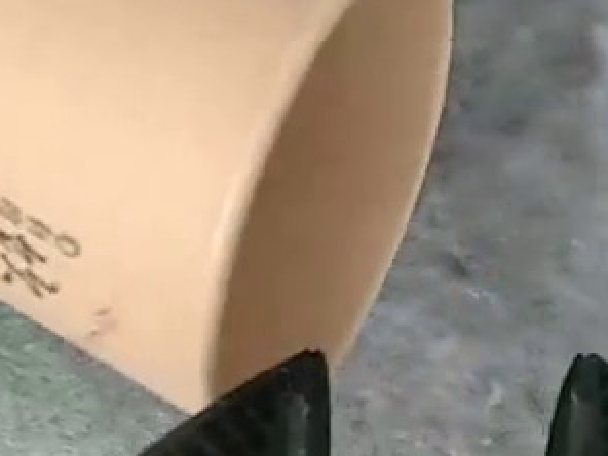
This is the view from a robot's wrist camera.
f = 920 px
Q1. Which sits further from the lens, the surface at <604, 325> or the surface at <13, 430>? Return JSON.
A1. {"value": "surface at <13, 430>"}

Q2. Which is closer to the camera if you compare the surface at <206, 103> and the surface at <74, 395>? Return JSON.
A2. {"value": "surface at <206, 103>"}

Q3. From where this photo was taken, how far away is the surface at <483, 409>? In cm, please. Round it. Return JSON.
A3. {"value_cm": 19}

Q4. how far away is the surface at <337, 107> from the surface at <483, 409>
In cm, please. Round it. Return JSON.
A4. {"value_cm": 7}

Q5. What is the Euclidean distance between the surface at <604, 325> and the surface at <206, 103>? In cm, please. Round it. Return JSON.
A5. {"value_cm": 10}

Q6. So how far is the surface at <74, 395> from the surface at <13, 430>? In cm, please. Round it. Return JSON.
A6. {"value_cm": 2}

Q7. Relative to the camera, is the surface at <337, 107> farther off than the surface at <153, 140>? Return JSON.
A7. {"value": true}

